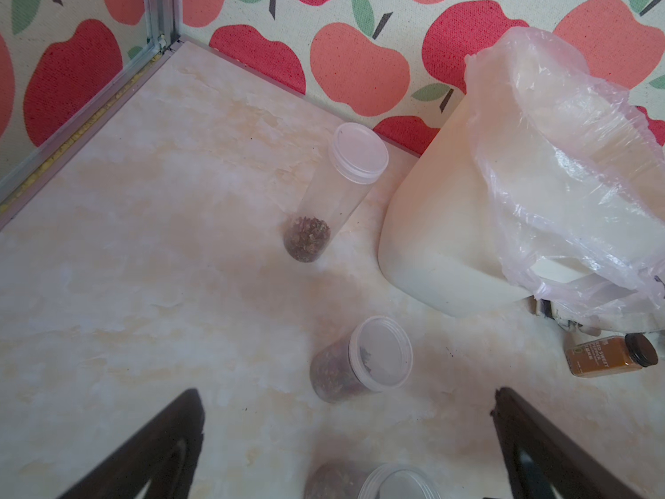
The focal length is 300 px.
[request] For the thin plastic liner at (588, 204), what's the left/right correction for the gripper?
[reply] 17.5 centimetres to the right.
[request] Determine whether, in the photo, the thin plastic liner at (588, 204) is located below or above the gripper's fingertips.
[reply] Above.
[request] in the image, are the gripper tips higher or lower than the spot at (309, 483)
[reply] Higher.
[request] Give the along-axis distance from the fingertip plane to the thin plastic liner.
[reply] Around 14.1 centimetres.
